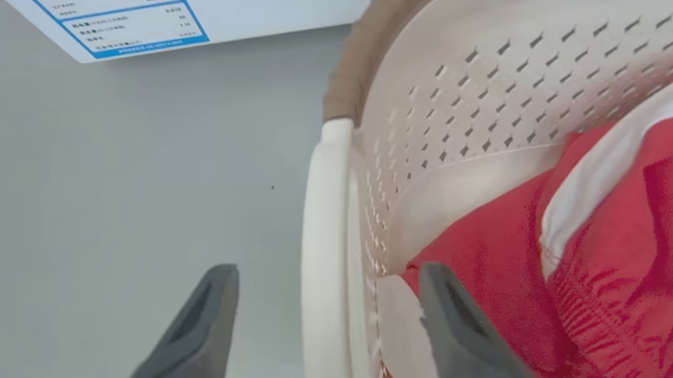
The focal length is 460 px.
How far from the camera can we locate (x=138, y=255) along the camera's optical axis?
0.904ft

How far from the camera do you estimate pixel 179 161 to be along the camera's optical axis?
0.931 feet

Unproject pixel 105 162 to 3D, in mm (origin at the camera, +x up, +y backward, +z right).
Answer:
(17, -290, -147)

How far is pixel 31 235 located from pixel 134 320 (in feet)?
0.299

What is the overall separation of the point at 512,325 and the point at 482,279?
0.081 ft

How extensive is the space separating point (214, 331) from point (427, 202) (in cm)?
17.9

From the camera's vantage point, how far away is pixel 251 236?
269 mm

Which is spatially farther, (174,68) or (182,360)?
(174,68)

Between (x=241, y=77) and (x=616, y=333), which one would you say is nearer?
(x=616, y=333)

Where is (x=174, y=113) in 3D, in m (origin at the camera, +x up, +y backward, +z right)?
(0.048, -0.290, -0.103)

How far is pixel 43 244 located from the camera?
285mm

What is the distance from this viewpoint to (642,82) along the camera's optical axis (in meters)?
0.205

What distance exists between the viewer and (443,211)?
25.0 cm

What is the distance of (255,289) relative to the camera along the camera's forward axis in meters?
0.260

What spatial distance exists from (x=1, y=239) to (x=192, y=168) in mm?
136

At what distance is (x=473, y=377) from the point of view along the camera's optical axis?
7.0cm

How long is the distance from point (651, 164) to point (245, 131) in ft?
0.688

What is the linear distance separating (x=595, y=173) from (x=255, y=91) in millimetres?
193

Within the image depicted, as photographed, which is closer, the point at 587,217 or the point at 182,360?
the point at 182,360

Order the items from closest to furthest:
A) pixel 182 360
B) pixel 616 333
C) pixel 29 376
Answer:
pixel 182 360 → pixel 616 333 → pixel 29 376

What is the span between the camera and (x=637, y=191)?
0.172 metres

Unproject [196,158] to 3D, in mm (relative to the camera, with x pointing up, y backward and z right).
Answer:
(19, -283, -87)

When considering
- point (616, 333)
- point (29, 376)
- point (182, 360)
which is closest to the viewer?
point (182, 360)
